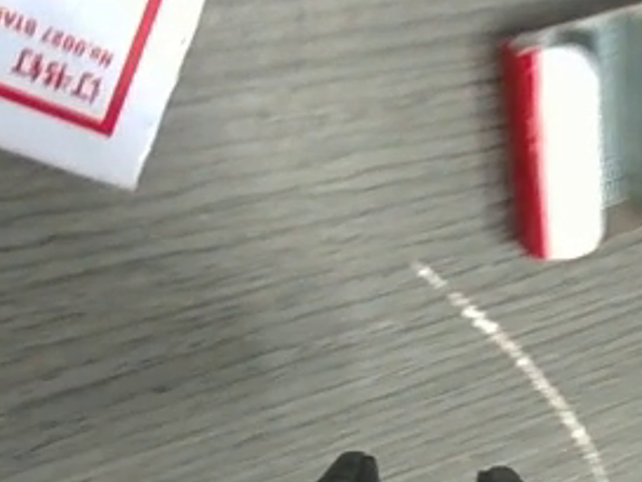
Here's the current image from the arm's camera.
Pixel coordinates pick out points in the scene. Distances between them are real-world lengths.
distance between the spot at pixel (591, 476) and the spot at pixel (1, 393): 5.0 inches
distance between the spot at pixel (612, 412) and the spot at pixel (184, 121): 4.5 inches
the spot at pixel (591, 476) distance to camera: 8.5 inches
